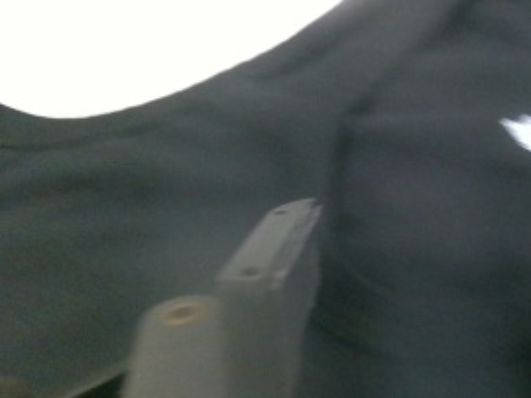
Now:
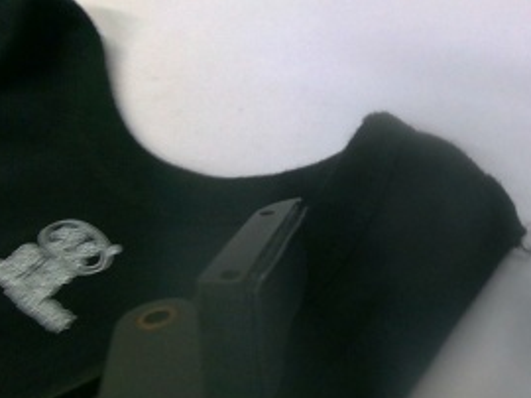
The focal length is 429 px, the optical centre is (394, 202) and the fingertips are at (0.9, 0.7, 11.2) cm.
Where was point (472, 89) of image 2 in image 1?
out of view
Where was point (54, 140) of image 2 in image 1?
[528, 41]
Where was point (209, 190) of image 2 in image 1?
out of view
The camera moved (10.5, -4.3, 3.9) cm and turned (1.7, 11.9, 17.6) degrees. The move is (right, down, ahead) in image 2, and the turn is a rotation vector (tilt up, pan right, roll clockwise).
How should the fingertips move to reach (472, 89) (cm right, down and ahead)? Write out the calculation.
In image 1: out of view, so can't triangulate
Depth by eye ≈ 13.8 cm
Right of the camera = (x - centre x) * depth / focal length = (472 - 394) * 13.8 / 429 = 2.5 cm
Down from the camera = (y - centre y) * depth / focal length = (89 - 202) * 13.8 / 429 = -3.6 cm
Offset = (right, down, depth) - fingertips = (2.5, -3.6, 13.8) - (0.9, 0.7, 11.2) = (1.6, -4.3, 2.6) cm
Between the fingers? no
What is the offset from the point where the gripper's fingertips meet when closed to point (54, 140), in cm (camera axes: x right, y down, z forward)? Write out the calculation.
In image 1: (528, 41)
Lens distortion: small
Corrected for the turn = (528, 41) rotated by (-1.7, -11.9, -17.6) degrees = (385, 41)
Disparity in x = 385 - 54 = 331 px
Pixels from centre = 385 - 394 = -9 px
Depth = (focal length * move right - pixels from centre * move ahead) / disparity = (429 * 10.5 - (-9) * 3.9) / 331 = (4504.5 - (-35.1)) / 331 = 4539.6 / 331 = 13.7 cm
Right of the camera = (x - centre x) * depth / focal length = (54 - 394) * 13.7 / 429 = -10.9 cm
Down from the camera = (y - centre y) * depth / focal length = (140 - 202) * 13.7 / 429 = -2.0 cm
Offset = (right, down, depth) - fingertips = (-10.9, -2.0, 13.7) - (0.9, 0.7, 11.2) = (-11.8, -2.7, 2.5) cm
Between the fingers? no
